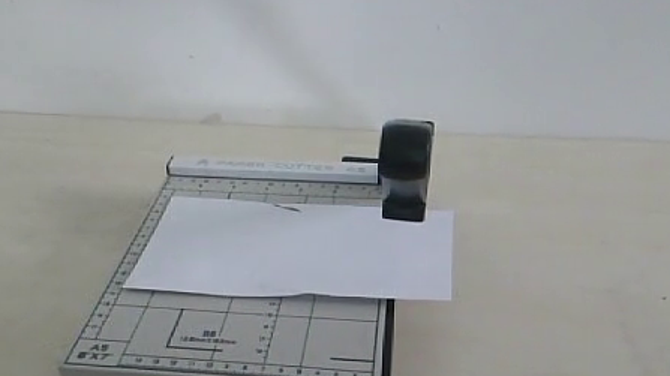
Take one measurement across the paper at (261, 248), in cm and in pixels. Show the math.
Physical span ≈ 20.0 cm
Edge pixels: (149, 243), (451, 257)
Apparent span = √((451 − 149)² + (257 − 243)²) = 302 px
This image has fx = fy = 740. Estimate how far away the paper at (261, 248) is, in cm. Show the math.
Distance = focal length × physical span / apparent span = 740 × 20.0 / 302 = 49.0 cm
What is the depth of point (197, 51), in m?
0.672
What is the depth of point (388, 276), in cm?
46.0
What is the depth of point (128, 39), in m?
0.675
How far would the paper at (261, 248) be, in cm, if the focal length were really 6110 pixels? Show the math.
Distance = focal length × physical span / apparent span = 6110 × 20.0 / 302 = 404.6 cm
